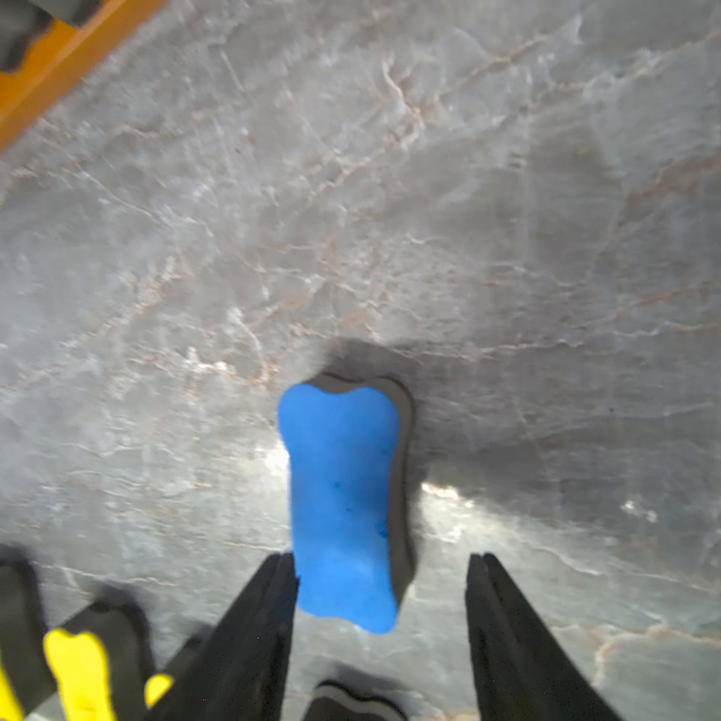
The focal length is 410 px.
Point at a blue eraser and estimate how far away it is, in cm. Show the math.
Location: (343, 424)
Opposite edges: (291, 504), (404, 504)
Size in pixels = 404 − 291 = 113 px
Real size ≈ 3.3 cm
Depth = focal length × real size ÷ size in pixels = 410 × 3.3 ÷ 113 = 12.0 cm
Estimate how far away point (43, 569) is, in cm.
20.5
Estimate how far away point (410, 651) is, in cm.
14.1
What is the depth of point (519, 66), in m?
0.10
